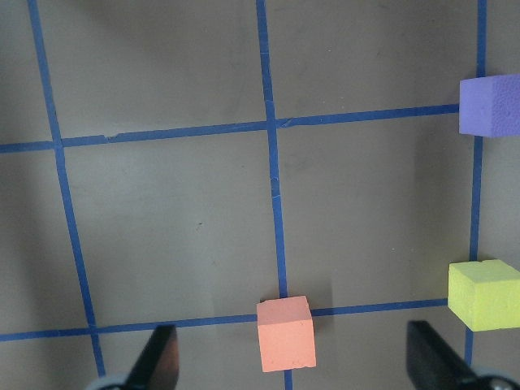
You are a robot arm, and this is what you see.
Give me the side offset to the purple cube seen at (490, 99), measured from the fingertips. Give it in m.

0.211 meters to the right

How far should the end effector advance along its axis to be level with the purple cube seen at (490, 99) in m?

0.224 meters

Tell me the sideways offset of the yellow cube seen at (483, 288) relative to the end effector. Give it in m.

0.228 meters to the right

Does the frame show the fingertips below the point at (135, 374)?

No

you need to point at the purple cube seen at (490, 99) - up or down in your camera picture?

Up

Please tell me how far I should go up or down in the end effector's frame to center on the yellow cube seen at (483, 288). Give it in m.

0.071 meters down

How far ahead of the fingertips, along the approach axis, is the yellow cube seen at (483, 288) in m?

0.245 meters

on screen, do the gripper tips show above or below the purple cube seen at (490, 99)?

Below

